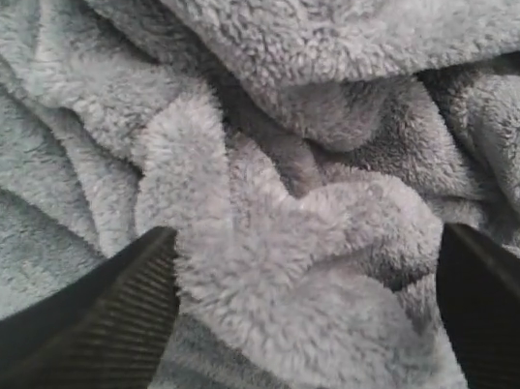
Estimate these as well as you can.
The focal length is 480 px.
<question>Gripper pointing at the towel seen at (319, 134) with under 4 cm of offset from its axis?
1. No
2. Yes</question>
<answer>2. Yes</answer>
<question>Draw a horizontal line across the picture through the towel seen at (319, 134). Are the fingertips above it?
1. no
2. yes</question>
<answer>1. no</answer>
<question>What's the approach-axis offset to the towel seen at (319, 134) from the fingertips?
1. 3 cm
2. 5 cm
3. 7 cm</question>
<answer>2. 5 cm</answer>
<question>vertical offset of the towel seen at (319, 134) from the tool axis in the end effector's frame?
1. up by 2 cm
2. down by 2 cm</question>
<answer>1. up by 2 cm</answer>
